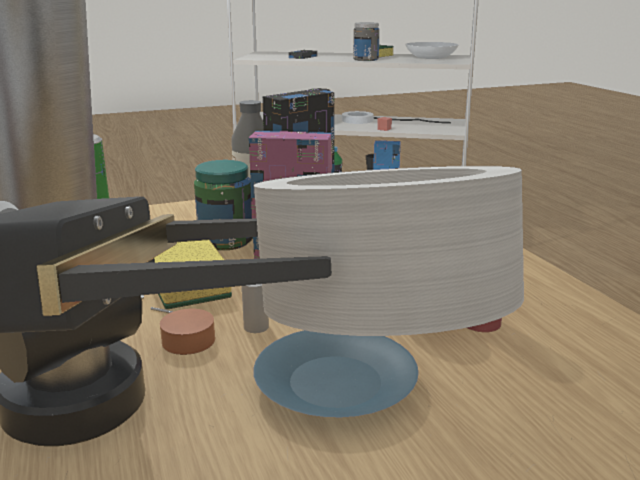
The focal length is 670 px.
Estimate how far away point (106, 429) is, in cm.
51.6
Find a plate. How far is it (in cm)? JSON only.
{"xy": [335, 373], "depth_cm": 59.2}
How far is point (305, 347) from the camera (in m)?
0.620
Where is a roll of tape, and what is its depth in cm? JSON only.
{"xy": [396, 248], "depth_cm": 21.1}
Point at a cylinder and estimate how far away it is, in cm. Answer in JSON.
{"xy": [254, 309], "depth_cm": 65.7}
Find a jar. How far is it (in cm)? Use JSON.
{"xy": [223, 196], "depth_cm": 83.5}
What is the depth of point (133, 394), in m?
0.534
